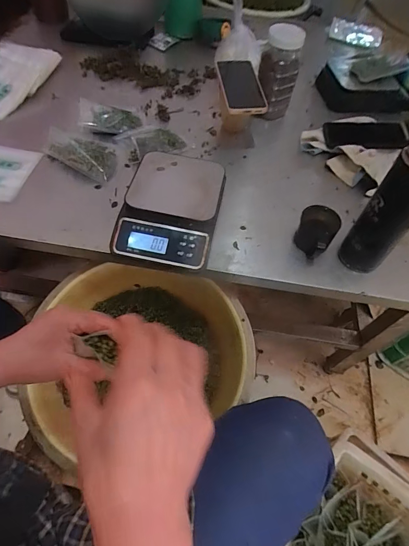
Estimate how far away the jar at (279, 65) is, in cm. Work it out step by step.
Opposite edges: (289, 23), (267, 120)
True size ≈ 21.1 cm
Apparent size = √((289 - 267)² + (120 - 23)²) = 99 px
Focal length ≈ 330 px
Depth = focal length · true size / apparent size = 330 · 21.1 / 99 = 70.3 cm
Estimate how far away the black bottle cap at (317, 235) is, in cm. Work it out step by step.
Opposite edges: (335, 211), (306, 257)
True size ≈ 8.8 cm
Apparent size = √((335 - 306)² + (257 - 211)²) = 54 px
Depth = focal length · true size / apparent size = 330 · 8.8 / 54 = 53.8 cm
